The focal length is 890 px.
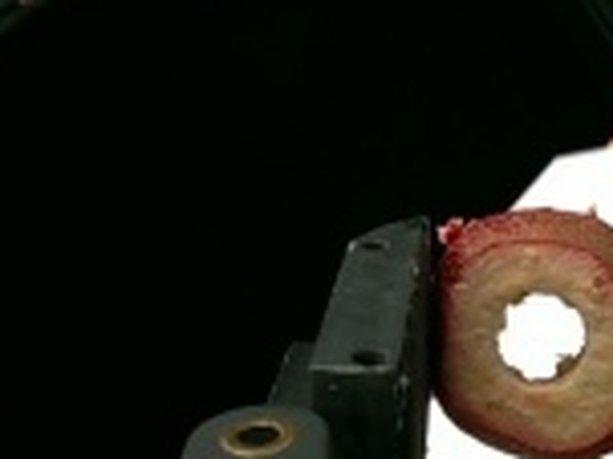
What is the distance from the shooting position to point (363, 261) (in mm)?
91

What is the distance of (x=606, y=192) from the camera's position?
49.3 cm

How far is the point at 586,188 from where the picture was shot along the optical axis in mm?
523

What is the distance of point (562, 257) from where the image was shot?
0.081 meters

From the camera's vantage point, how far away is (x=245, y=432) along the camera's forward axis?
71mm

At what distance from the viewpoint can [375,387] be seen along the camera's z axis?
0.071m

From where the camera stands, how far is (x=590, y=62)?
4.723 ft

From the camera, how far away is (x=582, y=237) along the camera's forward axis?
0.273 ft

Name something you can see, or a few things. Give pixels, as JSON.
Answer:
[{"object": "red-skinned ring slice", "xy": [546, 339]}]
